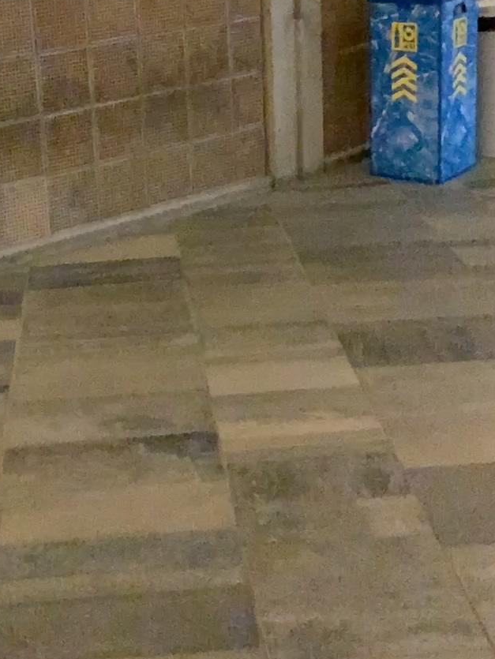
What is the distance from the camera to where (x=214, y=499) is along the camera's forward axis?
3.21 metres

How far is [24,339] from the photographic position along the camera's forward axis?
421cm

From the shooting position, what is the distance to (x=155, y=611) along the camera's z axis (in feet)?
9.11

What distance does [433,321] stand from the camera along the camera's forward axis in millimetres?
4234

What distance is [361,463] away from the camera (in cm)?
335

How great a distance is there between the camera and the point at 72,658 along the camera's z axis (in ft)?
8.64

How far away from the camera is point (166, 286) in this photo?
4.62m
